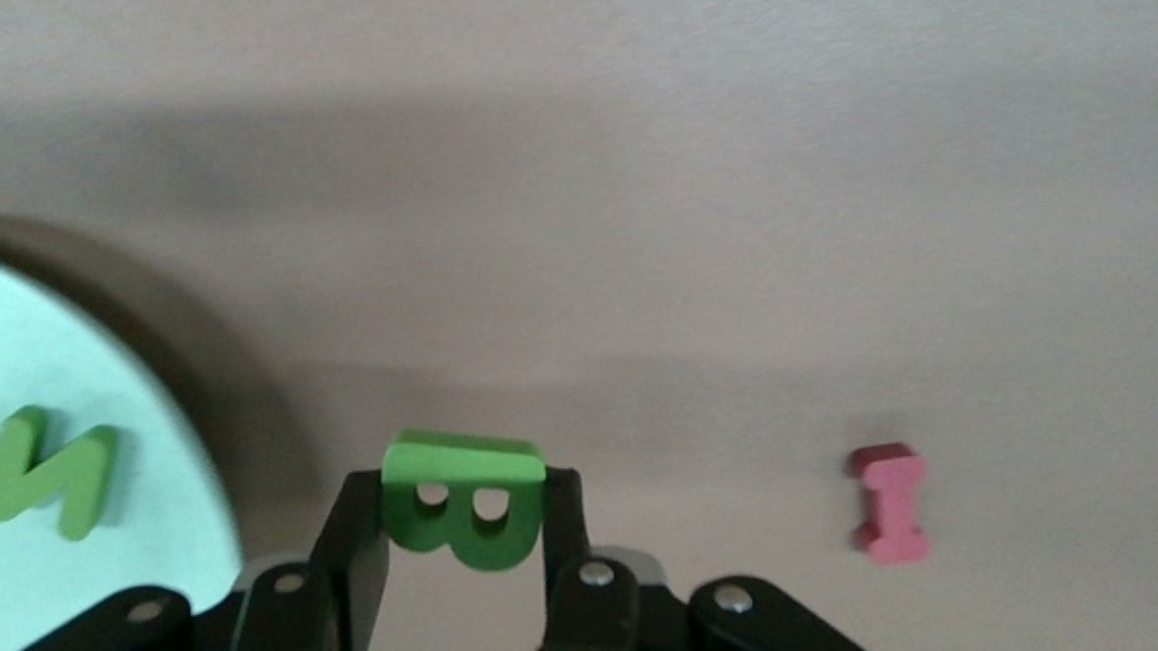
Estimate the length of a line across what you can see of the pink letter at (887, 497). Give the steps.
Physical size ≈ 3.4 cm
Edge pixels: (885, 445), (891, 564)
Size in pixels = √((891 - 885)² + (564 - 445)²) = 119 px
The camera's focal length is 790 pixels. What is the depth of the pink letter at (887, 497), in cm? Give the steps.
Distance from the camera = focal length · physical size / size in pixels = 790 · 3.4 / 119 = 22.6 cm
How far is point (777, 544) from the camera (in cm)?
22.7
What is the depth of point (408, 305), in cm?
21.6
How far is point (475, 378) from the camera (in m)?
0.220
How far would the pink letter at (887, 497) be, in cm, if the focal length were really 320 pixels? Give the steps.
Distance from the camera = focal length · physical size / size in pixels = 320 · 3.4 / 119 = 9.1 cm
